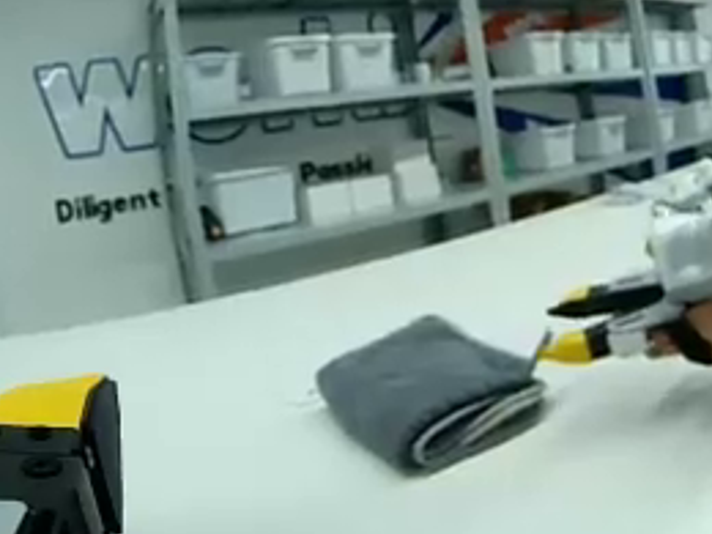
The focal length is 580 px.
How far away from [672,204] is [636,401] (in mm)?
900

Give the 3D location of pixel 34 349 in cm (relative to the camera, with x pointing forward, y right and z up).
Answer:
(94.6, -58.8, -18.1)

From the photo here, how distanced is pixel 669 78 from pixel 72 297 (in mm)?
4789

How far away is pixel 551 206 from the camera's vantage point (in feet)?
11.85

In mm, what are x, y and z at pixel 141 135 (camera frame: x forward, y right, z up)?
(2662, -1066, 590)

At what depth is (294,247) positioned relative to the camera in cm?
300.8

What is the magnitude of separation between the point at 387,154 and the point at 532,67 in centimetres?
97.3

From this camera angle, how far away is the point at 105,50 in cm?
251.8

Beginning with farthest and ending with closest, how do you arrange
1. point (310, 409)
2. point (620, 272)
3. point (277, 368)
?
1. point (620, 272)
2. point (277, 368)
3. point (310, 409)

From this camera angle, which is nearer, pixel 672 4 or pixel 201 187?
pixel 201 187

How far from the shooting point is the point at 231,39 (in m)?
2.76

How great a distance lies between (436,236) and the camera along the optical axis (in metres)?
3.42

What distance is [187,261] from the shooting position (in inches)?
107.65

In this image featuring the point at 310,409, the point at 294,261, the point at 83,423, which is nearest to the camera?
the point at 83,423

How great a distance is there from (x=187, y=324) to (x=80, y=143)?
191.0 centimetres

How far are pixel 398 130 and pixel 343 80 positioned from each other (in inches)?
36.71

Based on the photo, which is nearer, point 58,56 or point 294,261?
point 58,56

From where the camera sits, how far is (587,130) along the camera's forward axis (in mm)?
3412

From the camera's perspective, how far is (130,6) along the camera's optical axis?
2.54m

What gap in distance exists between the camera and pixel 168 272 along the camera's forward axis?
280.1 centimetres

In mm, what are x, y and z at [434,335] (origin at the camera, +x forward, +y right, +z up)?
(615, 81, -74)

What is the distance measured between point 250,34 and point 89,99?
35.84 inches

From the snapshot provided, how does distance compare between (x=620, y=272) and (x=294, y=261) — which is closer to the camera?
(x=620, y=272)
